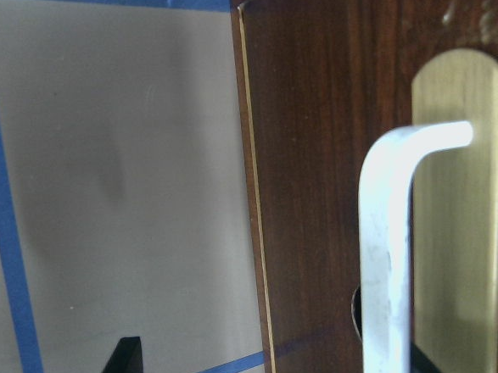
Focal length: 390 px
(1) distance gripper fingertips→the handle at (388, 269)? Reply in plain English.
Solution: roughly 2.7 inches
